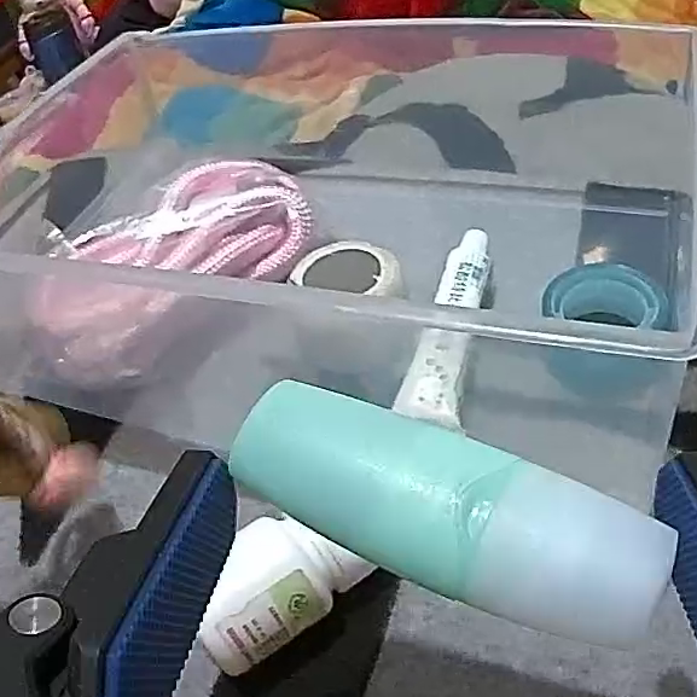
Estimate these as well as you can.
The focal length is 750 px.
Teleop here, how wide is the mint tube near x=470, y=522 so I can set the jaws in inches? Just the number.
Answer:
0.9
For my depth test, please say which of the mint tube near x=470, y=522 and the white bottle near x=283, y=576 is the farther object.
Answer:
white bottle
